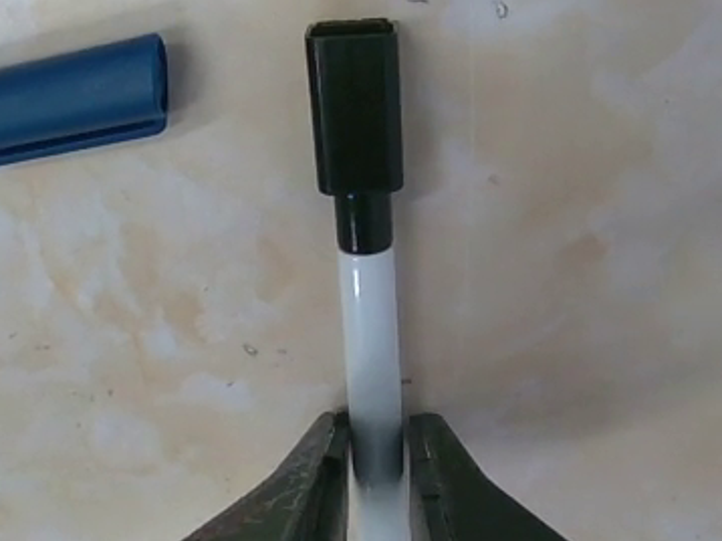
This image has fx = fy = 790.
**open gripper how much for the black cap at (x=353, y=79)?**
Approximately 0.5 inches

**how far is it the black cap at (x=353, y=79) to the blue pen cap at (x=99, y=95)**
Approximately 1.4 inches

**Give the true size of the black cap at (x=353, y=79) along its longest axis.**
Approximately 1.4 inches

